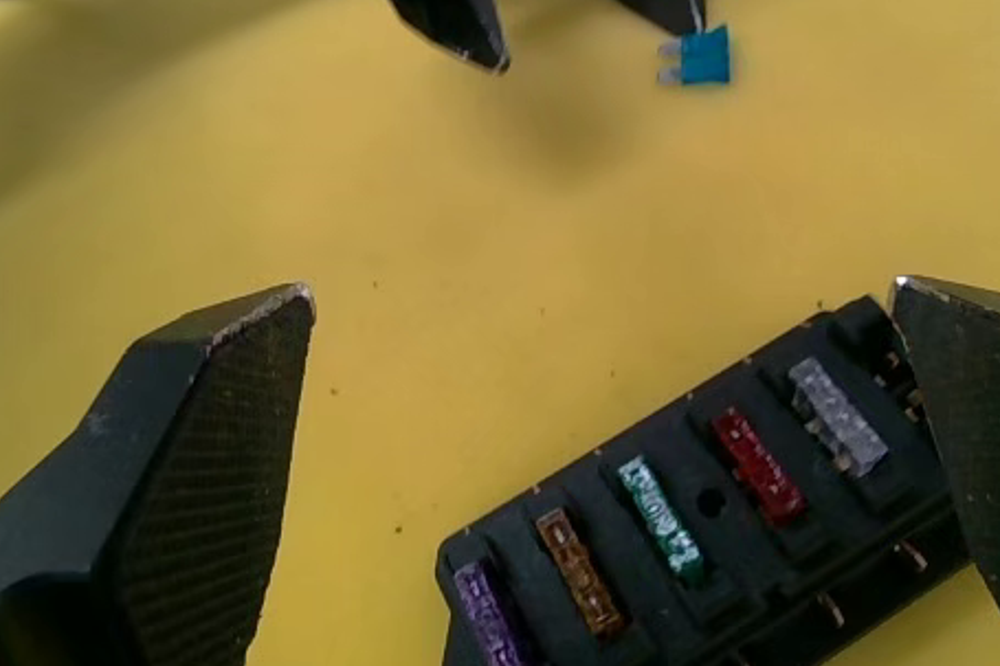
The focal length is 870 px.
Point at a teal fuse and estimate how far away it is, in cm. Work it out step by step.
Pixel: (675, 541)
Endpoints: (629, 461), (697, 581)
Apparent size = √((697 - 629)² + (581 - 461)²) = 138 px
True size ≈ 2.3 cm
Depth = focal length × true size / apparent size = 870 × 2.3 / 138 = 14.5 cm
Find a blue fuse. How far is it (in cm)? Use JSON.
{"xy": [706, 53], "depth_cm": 22.6}
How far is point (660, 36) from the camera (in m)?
0.236
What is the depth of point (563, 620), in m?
0.141
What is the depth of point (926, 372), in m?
0.098
